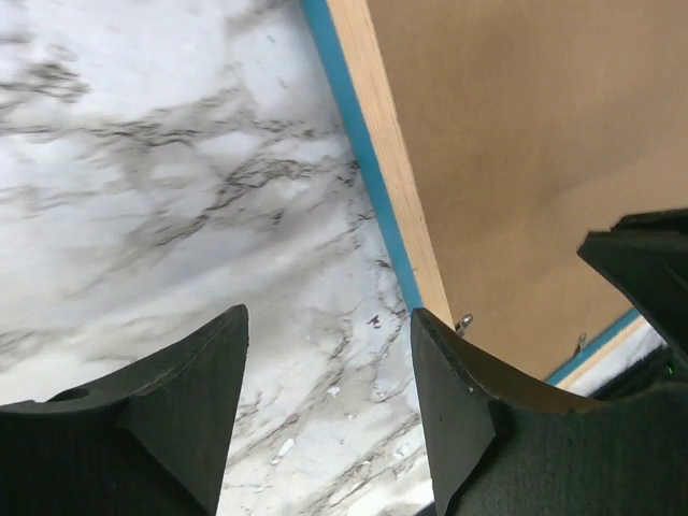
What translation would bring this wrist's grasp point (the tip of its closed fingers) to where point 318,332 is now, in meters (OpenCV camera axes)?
(-0.008, 0.016, 0.065)

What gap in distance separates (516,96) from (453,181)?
0.05 meters

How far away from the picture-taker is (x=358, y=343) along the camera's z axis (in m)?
0.23

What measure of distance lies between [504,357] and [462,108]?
0.18 metres

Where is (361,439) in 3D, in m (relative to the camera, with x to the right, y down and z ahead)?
(0.009, 0.112, 0.267)

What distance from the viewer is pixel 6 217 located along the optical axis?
0.13 meters

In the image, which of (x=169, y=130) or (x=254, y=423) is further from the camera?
(x=254, y=423)

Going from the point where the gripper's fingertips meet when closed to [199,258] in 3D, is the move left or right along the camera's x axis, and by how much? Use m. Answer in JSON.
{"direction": "left", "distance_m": 0.053}

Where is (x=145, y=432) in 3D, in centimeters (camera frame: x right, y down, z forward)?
(-3.6, 3.0, 7.4)

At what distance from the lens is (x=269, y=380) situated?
0.21 m

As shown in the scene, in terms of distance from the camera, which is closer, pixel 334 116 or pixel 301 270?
pixel 334 116

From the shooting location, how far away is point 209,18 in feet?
0.45

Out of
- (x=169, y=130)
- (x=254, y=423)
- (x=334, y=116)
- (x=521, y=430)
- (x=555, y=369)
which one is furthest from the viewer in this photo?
(x=555, y=369)

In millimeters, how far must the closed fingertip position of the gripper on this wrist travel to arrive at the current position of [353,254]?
61

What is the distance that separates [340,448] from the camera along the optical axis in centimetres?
26.1

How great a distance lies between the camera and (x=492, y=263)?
243mm

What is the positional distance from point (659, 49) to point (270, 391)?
0.28 metres

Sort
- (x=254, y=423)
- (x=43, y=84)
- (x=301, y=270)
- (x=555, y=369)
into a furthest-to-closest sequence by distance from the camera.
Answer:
(x=555, y=369)
(x=254, y=423)
(x=301, y=270)
(x=43, y=84)

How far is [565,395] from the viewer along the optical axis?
75 mm

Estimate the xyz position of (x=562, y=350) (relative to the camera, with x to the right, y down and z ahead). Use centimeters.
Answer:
(16.7, 6.8, 32.5)

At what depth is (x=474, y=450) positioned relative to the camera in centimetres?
7.6

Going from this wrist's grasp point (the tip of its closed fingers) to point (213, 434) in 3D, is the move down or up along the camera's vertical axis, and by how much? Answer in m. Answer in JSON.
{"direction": "down", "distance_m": 0.026}

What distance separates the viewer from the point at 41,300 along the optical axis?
148mm

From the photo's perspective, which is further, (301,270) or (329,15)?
(301,270)

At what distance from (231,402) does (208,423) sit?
21 mm

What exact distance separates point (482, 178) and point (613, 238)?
2.53 inches

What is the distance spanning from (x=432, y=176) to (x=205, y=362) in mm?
134
